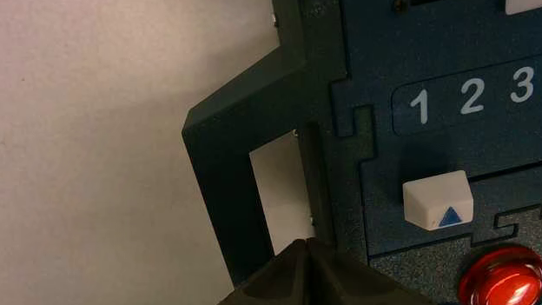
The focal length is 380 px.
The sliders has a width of 1.9 centimeters.
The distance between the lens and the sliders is 10.6 centimeters.
